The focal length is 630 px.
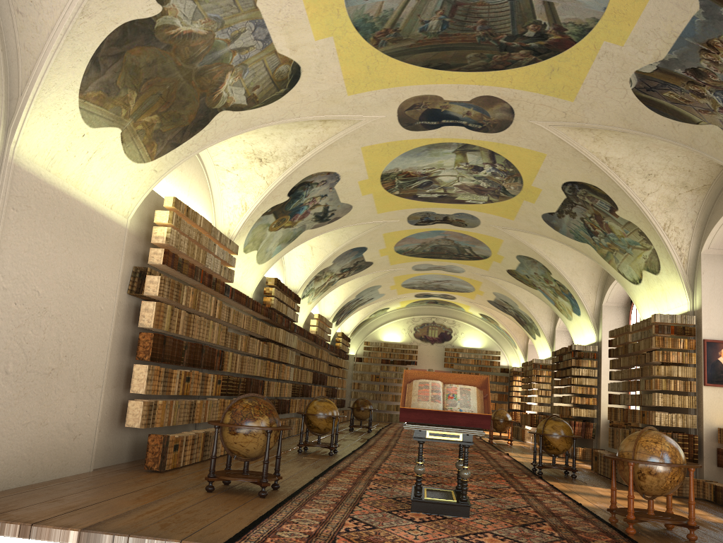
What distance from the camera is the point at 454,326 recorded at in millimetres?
39726

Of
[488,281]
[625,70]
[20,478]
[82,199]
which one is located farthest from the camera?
[488,281]

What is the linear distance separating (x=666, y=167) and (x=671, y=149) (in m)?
0.67

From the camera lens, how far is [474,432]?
28.1 ft

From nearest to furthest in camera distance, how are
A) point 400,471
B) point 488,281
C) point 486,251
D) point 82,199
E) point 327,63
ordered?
point 82,199 → point 327,63 → point 400,471 → point 486,251 → point 488,281

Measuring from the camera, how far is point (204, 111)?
10586 millimetres

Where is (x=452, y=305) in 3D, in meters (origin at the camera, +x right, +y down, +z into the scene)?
(5.69, 1.35, 38.97)

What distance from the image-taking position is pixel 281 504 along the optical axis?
841 centimetres

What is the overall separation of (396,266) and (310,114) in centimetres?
1583

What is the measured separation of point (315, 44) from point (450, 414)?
6238 millimetres

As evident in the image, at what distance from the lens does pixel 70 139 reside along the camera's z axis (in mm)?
8605

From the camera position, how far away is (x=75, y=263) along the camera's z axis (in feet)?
30.3

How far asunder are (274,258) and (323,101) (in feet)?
24.0

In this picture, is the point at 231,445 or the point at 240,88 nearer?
the point at 231,445

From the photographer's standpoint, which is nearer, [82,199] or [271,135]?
[82,199]

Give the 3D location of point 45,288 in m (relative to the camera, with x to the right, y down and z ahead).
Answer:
(-4.32, 0.06, 8.55)

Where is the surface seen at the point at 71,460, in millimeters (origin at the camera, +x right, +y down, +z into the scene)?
(-4379, 2664, 9458)

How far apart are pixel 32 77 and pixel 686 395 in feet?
45.6

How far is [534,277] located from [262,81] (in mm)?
16154

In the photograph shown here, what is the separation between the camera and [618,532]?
8377 mm

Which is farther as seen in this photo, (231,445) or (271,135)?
(271,135)

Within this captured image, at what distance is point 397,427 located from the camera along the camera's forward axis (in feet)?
106

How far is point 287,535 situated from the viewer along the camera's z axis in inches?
261
